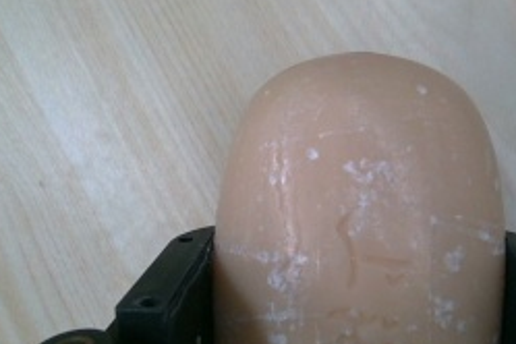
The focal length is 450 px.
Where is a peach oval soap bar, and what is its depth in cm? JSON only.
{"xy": [359, 239], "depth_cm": 6.8}
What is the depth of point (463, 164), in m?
0.072
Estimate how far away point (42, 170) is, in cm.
14.4
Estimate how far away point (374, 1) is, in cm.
14.5
